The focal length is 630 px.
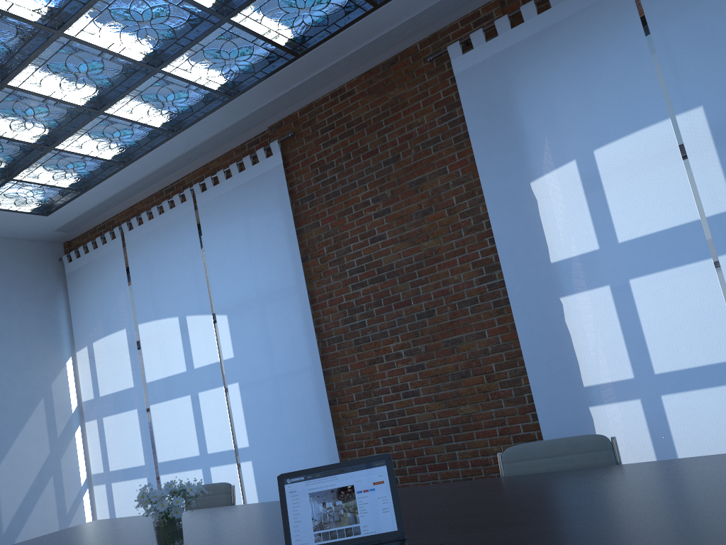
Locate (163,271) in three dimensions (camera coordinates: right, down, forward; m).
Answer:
(-2.16, -0.28, 6.79)

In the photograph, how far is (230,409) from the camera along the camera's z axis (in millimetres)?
6965

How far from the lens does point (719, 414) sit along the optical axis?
3.77m

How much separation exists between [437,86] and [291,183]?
1.65m

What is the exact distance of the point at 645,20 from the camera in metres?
4.49

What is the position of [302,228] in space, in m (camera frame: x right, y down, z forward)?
(-0.56, -0.64, 5.77)

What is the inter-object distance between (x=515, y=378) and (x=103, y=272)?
5138 mm

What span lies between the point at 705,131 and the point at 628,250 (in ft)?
2.72

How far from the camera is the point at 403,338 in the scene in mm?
5131

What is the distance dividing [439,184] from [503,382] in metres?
1.61

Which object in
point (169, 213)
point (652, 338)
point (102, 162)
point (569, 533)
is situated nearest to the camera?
point (569, 533)

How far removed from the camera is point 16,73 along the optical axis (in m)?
4.46

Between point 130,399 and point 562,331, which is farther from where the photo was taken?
point 130,399

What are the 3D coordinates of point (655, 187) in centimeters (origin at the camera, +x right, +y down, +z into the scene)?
(186, -70, 399)

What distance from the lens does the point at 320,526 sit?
2018 millimetres

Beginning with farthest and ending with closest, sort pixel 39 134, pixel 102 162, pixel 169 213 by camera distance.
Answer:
1. pixel 169 213
2. pixel 102 162
3. pixel 39 134

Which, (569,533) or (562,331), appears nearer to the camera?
(569,533)

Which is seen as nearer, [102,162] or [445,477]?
[445,477]

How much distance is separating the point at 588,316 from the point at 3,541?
6336mm

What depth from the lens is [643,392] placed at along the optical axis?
4015mm

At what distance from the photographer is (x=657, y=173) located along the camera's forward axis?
399cm

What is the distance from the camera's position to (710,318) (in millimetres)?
3802

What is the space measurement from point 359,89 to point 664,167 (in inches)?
103
